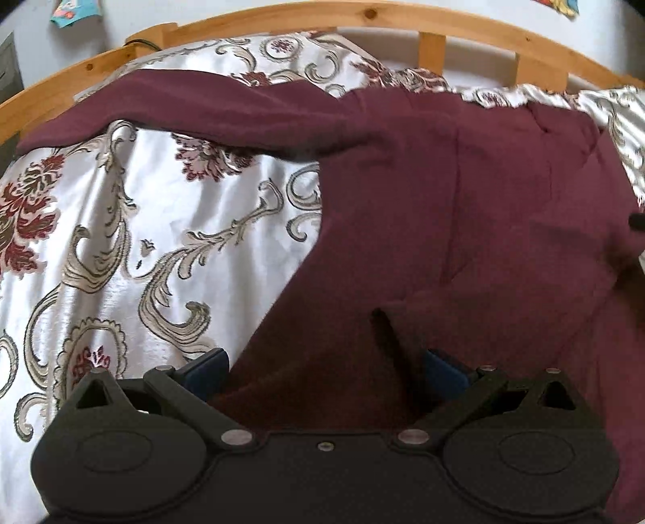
Which of these is closer to the viewer: the surface at column 217, row 428 or the bed at column 121, row 242? The surface at column 217, row 428.
Which of these is closer to the viewer: the surface at column 216, row 427 or the surface at column 302, row 127? The surface at column 216, row 427.
Which of these is closer to the viewer: the surface at column 182, row 155 or the surface at column 217, row 314? The surface at column 217, row 314.
